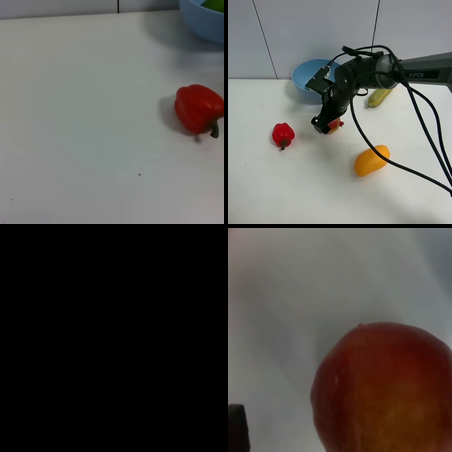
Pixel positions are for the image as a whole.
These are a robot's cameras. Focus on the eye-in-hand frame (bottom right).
Aligning the fingers with the red pomegranate at [390, 395], as seen in the wrist camera, takes a vertical move of 19 mm up.
Seen from the camera, the red pomegranate at [390, 395] lies at a depth of 105 mm.
Laterally, the red pomegranate at [390, 395] lies away from the gripper tips by 4 mm right.
